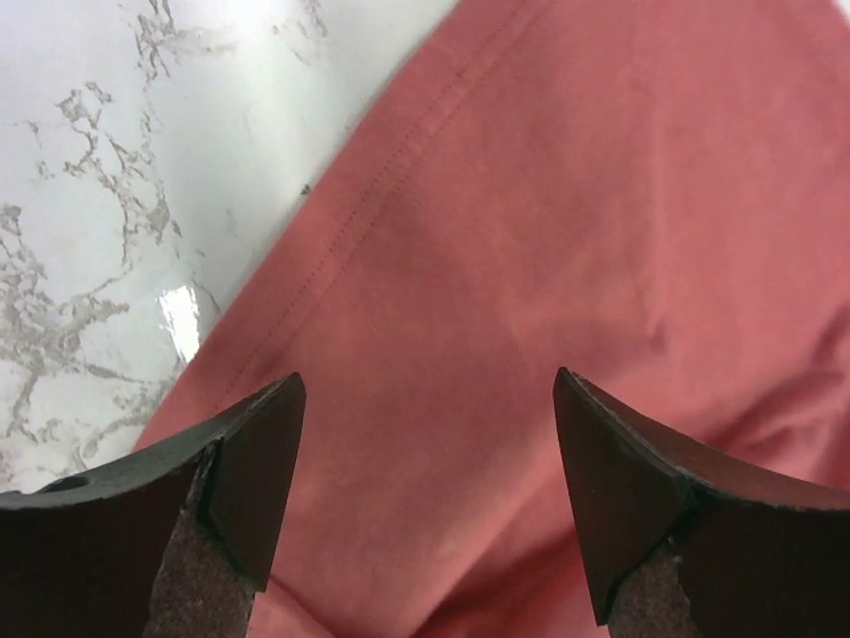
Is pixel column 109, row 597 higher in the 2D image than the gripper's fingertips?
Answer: no
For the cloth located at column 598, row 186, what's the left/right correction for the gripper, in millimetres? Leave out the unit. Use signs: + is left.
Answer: -56
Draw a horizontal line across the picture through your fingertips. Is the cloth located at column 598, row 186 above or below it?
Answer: above
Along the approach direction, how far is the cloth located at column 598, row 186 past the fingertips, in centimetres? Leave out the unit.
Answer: 6.1
